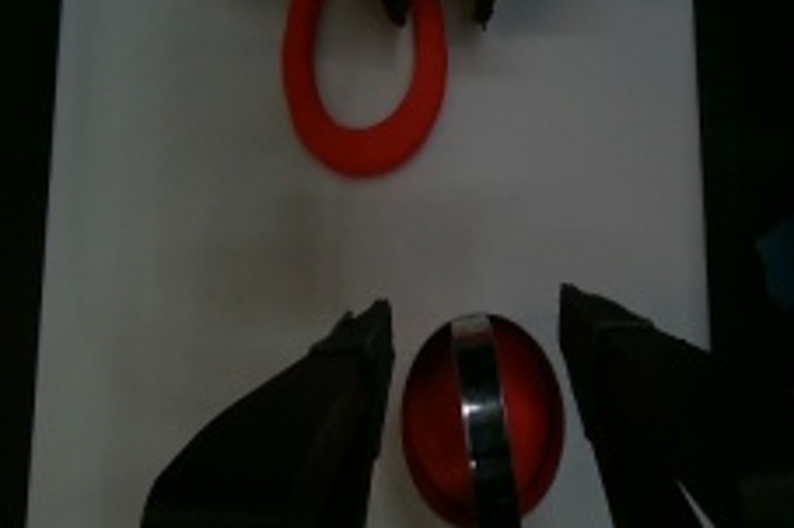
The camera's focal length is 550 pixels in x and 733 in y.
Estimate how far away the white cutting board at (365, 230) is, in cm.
21.6
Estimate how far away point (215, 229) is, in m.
0.214
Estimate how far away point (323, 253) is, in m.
0.211
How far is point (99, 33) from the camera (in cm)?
22.4
